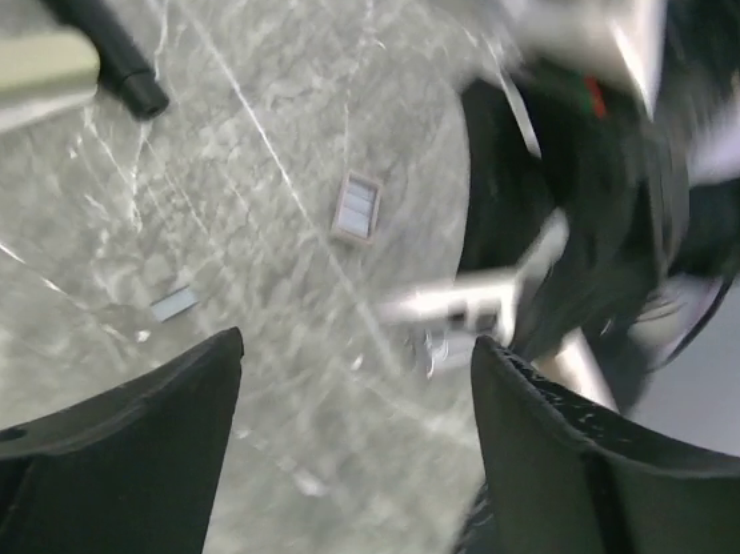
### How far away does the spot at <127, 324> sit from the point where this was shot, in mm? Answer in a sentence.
The estimated depth of the spot at <127, 324> from the camera is 309 mm.

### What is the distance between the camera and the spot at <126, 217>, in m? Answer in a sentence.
Relative to the camera, the spot at <126, 217> sits at a depth of 0.326 m.

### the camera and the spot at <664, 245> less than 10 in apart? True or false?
True

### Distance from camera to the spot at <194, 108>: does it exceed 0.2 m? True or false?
True

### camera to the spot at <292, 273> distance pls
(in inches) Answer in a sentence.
The depth of the spot at <292, 273> is 14.5 in.

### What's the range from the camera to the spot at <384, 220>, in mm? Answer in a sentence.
Measured from the camera, the spot at <384, 220> is 418 mm away.

